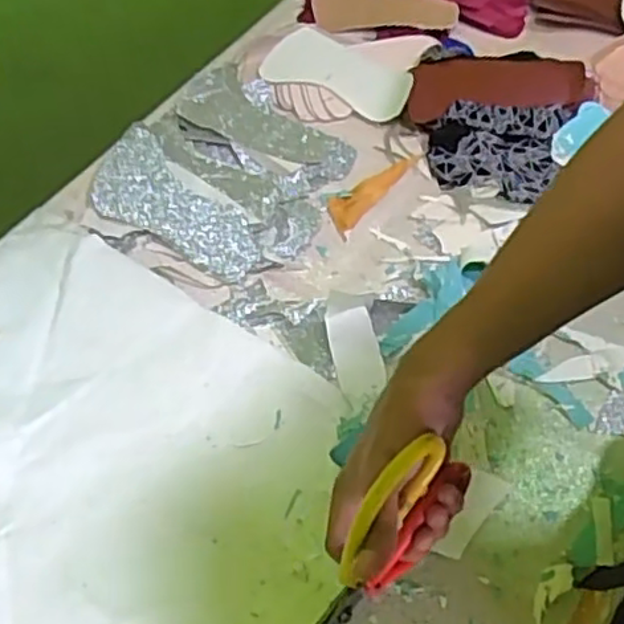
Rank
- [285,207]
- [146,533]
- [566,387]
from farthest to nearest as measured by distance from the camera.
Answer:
[285,207], [566,387], [146,533]

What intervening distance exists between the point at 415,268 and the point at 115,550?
35.0 cm

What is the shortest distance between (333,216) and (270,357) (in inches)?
6.38

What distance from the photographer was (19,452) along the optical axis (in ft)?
2.015

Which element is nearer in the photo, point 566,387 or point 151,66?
point 566,387

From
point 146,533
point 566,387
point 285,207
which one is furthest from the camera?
point 285,207

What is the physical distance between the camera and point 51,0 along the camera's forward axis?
1.284 meters

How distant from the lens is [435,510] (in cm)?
52.4

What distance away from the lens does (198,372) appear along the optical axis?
65.9cm

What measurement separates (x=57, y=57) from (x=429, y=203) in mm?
855

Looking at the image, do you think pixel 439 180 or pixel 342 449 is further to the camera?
pixel 439 180

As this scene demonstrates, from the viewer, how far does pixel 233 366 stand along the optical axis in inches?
26.19

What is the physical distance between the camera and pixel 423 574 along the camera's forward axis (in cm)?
57.4

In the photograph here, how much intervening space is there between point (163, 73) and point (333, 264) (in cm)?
92.0

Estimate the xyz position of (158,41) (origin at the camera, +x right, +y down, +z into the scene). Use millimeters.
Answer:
(-275, -484, 1448)

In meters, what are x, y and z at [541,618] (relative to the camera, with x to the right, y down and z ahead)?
(0.165, 0.220, 0.562)

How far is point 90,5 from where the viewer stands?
1.323 meters

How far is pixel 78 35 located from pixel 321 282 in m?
0.864

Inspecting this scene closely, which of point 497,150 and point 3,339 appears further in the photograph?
point 497,150

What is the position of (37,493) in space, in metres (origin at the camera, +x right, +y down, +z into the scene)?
(-0.205, 0.136, 0.600)

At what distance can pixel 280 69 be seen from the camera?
32.74 inches

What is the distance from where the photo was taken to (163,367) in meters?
0.664

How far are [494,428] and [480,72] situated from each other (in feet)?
1.278
